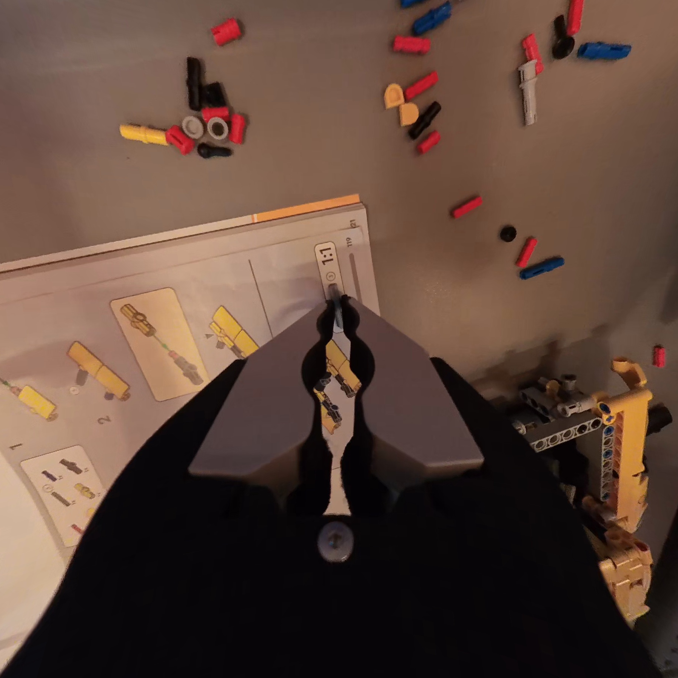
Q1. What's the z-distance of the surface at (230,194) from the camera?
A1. Looks like 132 mm.

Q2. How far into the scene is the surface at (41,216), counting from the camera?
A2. The surface at (41,216) sits about 123 mm away.

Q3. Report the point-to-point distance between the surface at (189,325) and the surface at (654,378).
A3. Around 306 mm, point to point.

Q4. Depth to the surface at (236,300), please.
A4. 147 mm, roughly.

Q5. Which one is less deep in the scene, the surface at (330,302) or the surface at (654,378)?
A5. Looks like the surface at (330,302).

